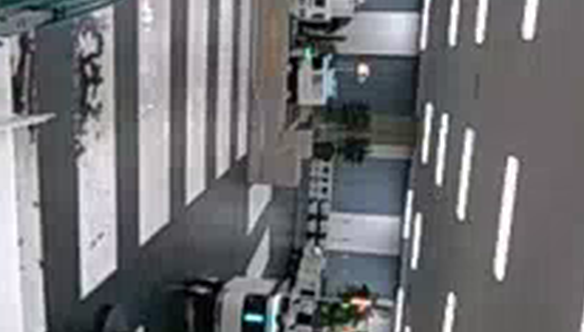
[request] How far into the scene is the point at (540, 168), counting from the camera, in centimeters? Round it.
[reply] Depth: 547 centimeters.
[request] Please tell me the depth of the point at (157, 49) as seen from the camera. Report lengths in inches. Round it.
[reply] It's about 132 inches away.
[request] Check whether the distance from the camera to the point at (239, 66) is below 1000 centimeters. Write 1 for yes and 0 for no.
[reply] 1
